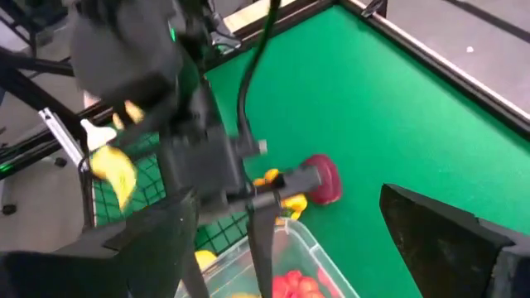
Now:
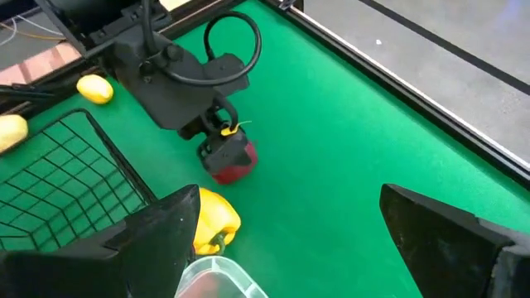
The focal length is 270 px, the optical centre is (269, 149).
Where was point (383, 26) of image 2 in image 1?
[477, 33]
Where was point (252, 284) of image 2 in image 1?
[315, 244]
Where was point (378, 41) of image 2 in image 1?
[470, 49]
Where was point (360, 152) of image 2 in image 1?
[431, 158]
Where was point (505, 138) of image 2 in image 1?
out of view
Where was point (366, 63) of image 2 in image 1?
[448, 71]
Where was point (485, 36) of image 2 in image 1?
out of view
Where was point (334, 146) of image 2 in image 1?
[404, 149]
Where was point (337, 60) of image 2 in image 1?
[417, 67]
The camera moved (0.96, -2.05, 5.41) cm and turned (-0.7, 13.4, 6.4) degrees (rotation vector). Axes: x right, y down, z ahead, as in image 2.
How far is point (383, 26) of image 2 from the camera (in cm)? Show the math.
Same point in image 1: (477, 33)
Lens distortion: small
Without the rotation = (477, 33) rotated by (0.7, -13.4, -6.4) degrees = (379, 28)
Shift in x = 379 - 383 = -4 px, too small to triangulate
Estimated depth: about 181.0 cm
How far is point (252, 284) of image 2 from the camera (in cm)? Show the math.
Same point in image 1: (315, 244)
Lens distortion: small
Without the rotation = (315, 244) rotated by (0.7, -13.4, -6.4) degrees = (261, 237)
Shift in y = 237 - 284 = -47 px
Pixels from centre = 237 - 149 = 88 px
Depth = (focal length * move down - pixels from centre * move ahead) / shift = (270 * (-2.05) - 88 * 5.41) / (-47) = (-553.5 - 476.08) / (-47) = -1029.58 / (-47) = 21.9 cm
